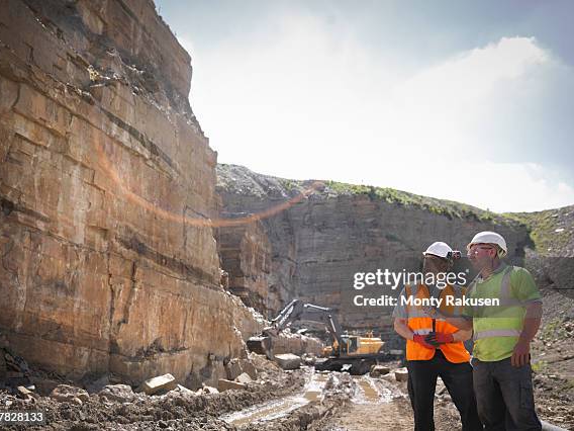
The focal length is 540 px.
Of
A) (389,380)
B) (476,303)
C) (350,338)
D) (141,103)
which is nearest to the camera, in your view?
(476,303)

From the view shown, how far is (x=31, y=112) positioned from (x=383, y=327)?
39.3 m

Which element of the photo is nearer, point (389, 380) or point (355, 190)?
point (389, 380)

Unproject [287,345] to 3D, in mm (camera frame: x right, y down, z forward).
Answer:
(26, 6790, 28437)

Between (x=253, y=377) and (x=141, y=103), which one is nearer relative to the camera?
(x=141, y=103)

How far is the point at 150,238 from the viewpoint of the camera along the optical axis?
11307mm

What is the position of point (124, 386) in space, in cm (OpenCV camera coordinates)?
(-267, 282, 896)

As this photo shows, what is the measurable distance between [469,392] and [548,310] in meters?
24.6

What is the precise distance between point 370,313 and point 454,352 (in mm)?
41426

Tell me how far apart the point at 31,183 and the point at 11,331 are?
216 centimetres

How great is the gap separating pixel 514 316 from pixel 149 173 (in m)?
8.97

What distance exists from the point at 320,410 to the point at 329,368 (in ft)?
46.0

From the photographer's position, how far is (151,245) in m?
11.3

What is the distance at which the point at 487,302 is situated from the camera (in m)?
4.18

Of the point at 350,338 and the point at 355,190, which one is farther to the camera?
the point at 355,190

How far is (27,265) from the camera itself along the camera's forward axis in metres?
7.89

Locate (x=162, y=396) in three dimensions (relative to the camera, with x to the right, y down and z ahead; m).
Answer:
(-2.19, 3.17, 9.55)

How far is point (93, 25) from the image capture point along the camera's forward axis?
1125cm

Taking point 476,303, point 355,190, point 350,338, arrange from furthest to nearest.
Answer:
point 355,190 > point 350,338 > point 476,303

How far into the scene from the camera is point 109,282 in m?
9.67

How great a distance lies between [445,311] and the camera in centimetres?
475

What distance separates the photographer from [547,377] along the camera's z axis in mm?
14075

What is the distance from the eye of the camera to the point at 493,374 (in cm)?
393
